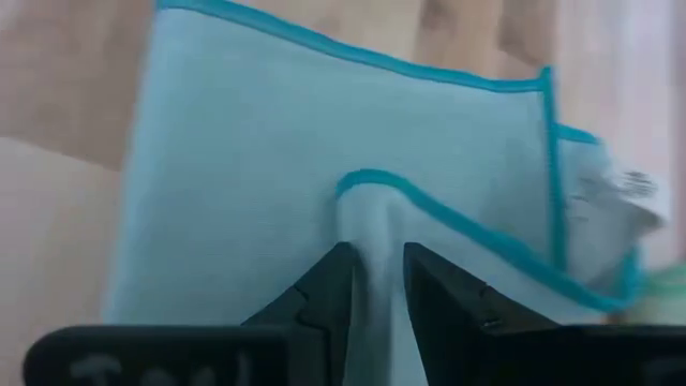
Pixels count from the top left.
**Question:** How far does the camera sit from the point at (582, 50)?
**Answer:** 19.7 cm

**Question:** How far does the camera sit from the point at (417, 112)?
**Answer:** 14.5 cm

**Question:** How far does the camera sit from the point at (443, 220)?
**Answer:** 14.0 cm

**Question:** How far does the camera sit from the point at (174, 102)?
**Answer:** 11.8 cm

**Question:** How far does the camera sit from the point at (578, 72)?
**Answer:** 19.3 cm

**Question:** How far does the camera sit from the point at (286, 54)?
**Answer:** 13.3 cm

